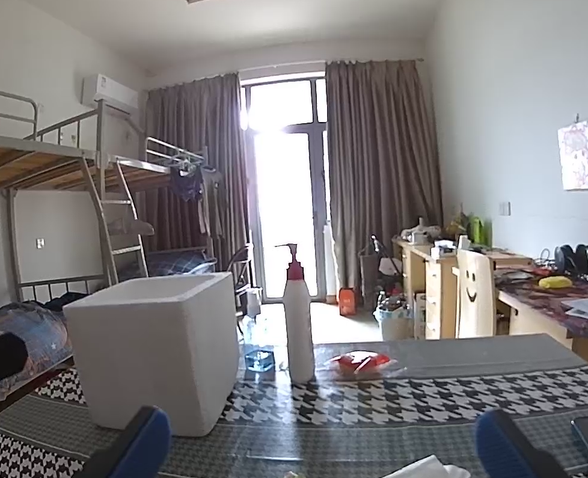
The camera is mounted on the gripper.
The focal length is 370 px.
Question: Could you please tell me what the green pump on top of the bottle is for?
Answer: The pump is red, not green; it's for dispensing.

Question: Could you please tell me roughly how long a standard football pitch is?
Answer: About 105 metres.

Question: Say the depth of the spot at 329,164. A rough figure will do.
Answer: 13 feet or so.

Question: Which is farther from the spot the photo was taken from, the spot at 386,290 or the spot at 353,118?
Answer: That's the spot at 353,118.

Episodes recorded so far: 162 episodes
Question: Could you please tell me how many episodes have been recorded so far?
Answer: So far, 162 episodes have been recorded.

Question: Answer this for the image: the white foam box @ 156,350 closer to the camera than the spot at 444,256? Write 1 for yes and 0 for no.
Answer: 1

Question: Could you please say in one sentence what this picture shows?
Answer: It shows a dormitory-style room with a table in the foreground holding a few items, seen from a robot's or gripper's camera.

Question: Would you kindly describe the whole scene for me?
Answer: A patterned table stands in the foreground of a lived-in room, with various things set out on it. Behind it are a metal bunk bed on the left, cluttered desks along the right wall, and long curtains on either side of a bright glass door. An air conditioner is mounted high on the left.

Question: Which is farther from the spot the photo was taken from, the spot at 355,295 or the tabletop @ 442,395?
Answer: I think the spot at 355,295.

